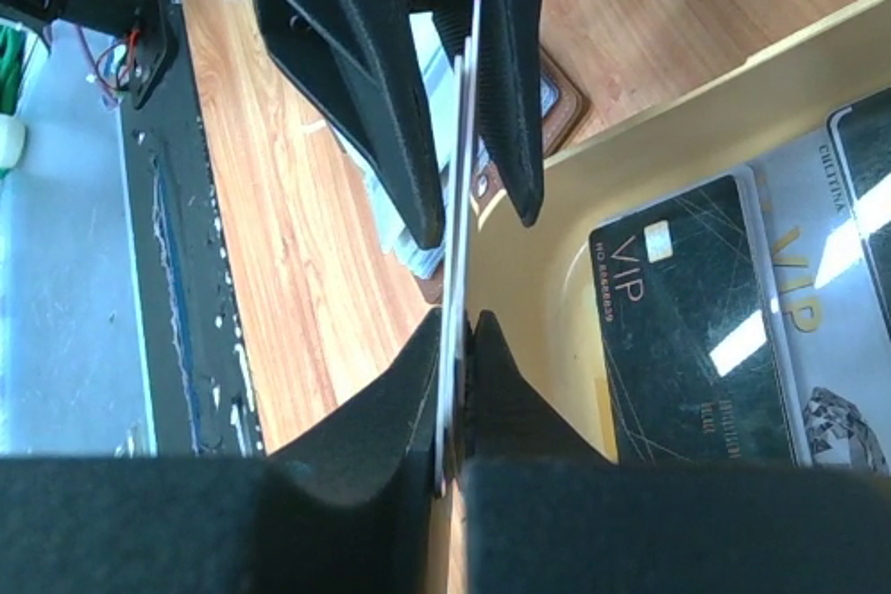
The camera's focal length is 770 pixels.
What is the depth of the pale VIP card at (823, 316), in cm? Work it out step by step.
Actual span ≈ 2.4 cm
Endpoints: (784, 329), (879, 299)
Span in the image = √((879 − 784)² + (329 − 299)²) = 100 px
Distance from the camera = focal length × actual span ÷ span in the image = 770 × 2.4 ÷ 100 = 18.5 cm
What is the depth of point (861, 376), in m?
0.18
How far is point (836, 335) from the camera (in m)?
0.18
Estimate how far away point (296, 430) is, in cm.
37.5
